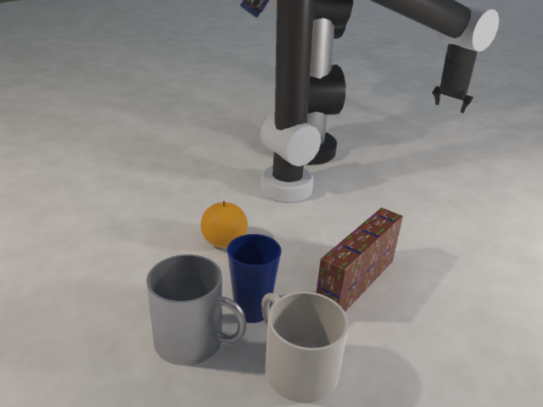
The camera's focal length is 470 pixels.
Q: please estimate depth for the jar at pixel column 254, row 6
A) 52.1 inches
B) 84.6 inches
C) 137.3 inches
A: A) 52.1 inches
Q: The cup at pixel column 250, row 276: more than 10 inches from the lens or not?
A) Yes
B) No
A: A) Yes
Q: Give me the depth of the box at pixel column 359, row 259.
A) 24.5 inches
B) 46.6 inches
A: A) 24.5 inches
Q: What is the distance between the jar at pixel column 254, row 6 and the spot at column 239, row 289, measured point to point?
A) 38.8 inches
B) 21.2 inches
C) 11.6 inches
D) 71.1 inches
A: A) 38.8 inches
Q: what is distance of the spot at column 477, row 19 to the camera
A) 54.8 inches
B) 35.2 inches
A: B) 35.2 inches
Q: Give me the depth of the mug at pixel column 189, row 320.
A) 20.8 inches
B) 6.0 inches
C) 11.1 inches
D) 3.2 inches
A: A) 20.8 inches
Q: Would the spot at column 538, row 189 be more than 27 inches from the camera in this shot?
A) No
B) Yes
A: B) Yes
Q: Tell me how far into the scene the spot at column 91, row 304 sits, measured from the camera.
A) 46.0 inches
B) 25.4 inches
C) 14.1 inches
A: B) 25.4 inches
